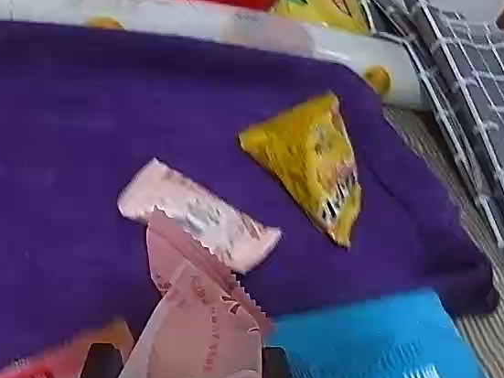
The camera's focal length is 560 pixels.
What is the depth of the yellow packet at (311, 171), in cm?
33.3
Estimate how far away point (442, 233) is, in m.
0.340
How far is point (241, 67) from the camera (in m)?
0.387
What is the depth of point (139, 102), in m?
0.349
